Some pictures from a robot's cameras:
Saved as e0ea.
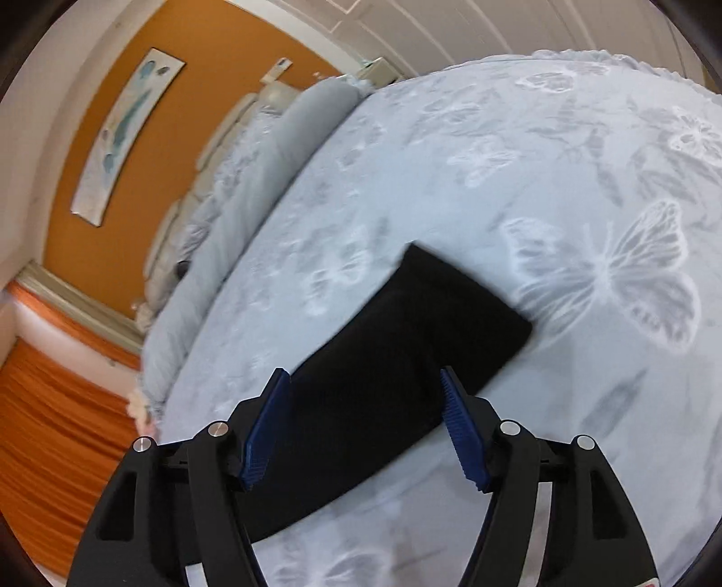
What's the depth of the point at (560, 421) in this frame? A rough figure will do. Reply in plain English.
Relative to the camera, the point at (560, 421) sits at a depth of 10 cm.
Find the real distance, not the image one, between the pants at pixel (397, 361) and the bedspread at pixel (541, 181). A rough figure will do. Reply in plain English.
The pants at pixel (397, 361) and the bedspread at pixel (541, 181) are 17 cm apart.
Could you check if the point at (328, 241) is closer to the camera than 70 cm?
yes
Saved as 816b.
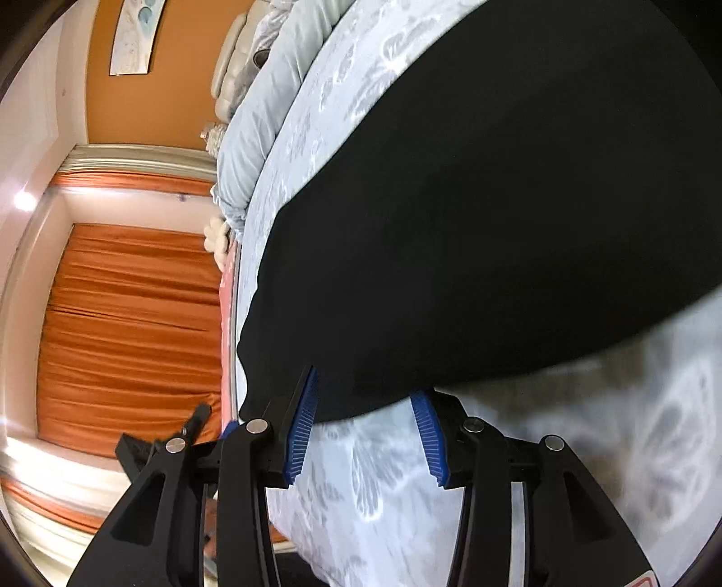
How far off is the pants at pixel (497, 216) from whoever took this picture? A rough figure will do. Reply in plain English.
The pants at pixel (497, 216) is at a depth of 9 cm.
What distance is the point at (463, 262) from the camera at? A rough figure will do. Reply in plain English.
The depth of the point at (463, 262) is 11 cm.
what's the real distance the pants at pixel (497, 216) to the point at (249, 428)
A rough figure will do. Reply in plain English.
The distance of the pants at pixel (497, 216) from the point at (249, 428) is about 11 cm.
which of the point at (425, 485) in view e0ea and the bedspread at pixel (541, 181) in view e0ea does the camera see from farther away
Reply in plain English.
When the point at (425, 485) in view e0ea and the bedspread at pixel (541, 181) in view e0ea are compared by camera distance, the farther is the bedspread at pixel (541, 181) in view e0ea.
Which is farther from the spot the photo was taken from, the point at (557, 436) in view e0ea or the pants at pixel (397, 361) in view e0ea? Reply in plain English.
Between the point at (557, 436) in view e0ea and the pants at pixel (397, 361) in view e0ea, the more distant from the lens is the pants at pixel (397, 361) in view e0ea.
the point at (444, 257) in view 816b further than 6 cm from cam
yes
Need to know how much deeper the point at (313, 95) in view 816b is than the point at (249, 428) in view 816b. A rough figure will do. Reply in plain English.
Seen from the camera, the point at (313, 95) in view 816b lies further off than the point at (249, 428) in view 816b by about 35 cm.
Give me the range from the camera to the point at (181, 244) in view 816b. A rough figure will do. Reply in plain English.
In camera coordinates, the point at (181, 244) in view 816b has a depth of 220 cm.
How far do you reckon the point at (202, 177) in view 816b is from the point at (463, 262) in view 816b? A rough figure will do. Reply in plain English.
As the crow flies, the point at (202, 177) in view 816b to the point at (463, 262) in view 816b is 225 cm.
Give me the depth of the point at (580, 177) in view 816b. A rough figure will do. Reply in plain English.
Along the camera's viewing axis, the point at (580, 177) in view 816b is 6 cm out.
